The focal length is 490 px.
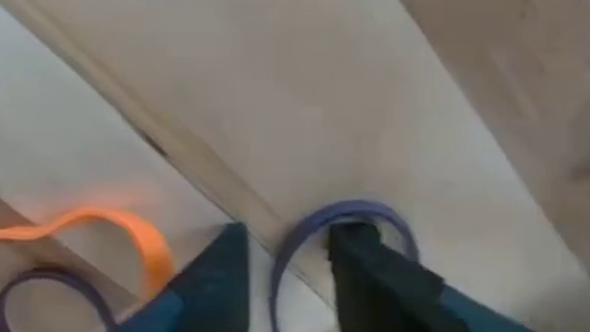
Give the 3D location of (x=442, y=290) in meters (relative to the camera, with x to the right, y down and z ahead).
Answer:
(0.022, 0.018, 0.075)

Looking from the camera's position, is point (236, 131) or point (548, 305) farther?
point (548, 305)

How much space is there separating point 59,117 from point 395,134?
63 mm

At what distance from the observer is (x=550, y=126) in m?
0.095

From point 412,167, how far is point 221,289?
0.047 meters

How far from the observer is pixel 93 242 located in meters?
0.103

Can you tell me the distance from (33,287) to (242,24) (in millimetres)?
81

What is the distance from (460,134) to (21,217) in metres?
0.091

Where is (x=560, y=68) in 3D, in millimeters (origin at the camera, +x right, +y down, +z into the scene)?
(46, -17, 88)

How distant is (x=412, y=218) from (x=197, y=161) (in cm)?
4.6

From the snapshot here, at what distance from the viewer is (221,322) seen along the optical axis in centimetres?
6.2

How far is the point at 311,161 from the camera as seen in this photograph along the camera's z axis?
0.315ft

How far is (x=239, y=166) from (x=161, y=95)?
20mm

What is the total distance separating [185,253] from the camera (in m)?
0.107

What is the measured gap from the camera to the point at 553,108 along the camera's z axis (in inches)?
3.65

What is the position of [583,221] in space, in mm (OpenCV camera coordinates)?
(60, 12, 108)

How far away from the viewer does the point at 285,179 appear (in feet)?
0.321

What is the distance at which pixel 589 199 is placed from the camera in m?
0.105

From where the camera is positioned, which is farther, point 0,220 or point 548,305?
point 548,305

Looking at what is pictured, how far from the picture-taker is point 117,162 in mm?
93

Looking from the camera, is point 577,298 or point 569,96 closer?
point 569,96
